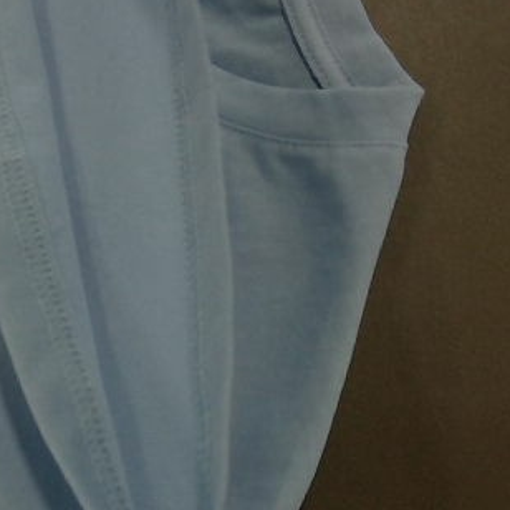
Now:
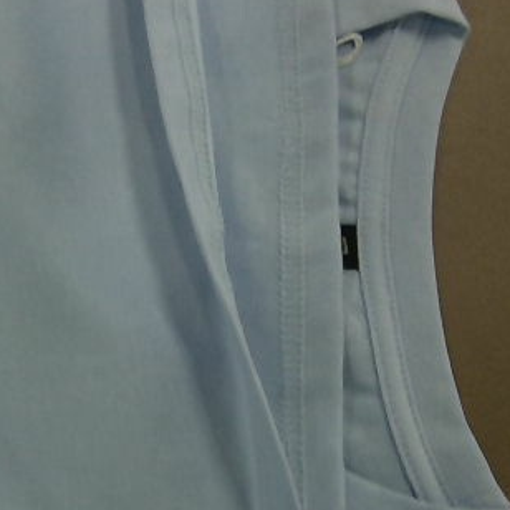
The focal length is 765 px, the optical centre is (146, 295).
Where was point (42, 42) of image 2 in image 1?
out of view
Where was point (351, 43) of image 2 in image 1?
out of view
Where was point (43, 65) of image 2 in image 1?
out of view
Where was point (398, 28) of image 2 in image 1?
out of view
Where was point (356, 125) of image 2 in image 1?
out of view
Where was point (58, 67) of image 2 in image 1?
out of view
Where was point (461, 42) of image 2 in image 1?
out of view
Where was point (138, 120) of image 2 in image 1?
out of view
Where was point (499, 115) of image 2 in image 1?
out of view
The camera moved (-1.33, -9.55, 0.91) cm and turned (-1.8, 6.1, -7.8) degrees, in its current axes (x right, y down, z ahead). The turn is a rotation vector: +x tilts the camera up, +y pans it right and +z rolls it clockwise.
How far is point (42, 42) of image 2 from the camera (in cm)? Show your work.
Same point in image 1: out of view, so can't triangulate
Depth: about 26.1 cm
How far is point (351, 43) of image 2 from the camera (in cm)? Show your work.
Same point in image 1: out of view, so can't triangulate
Depth: about 27.0 cm
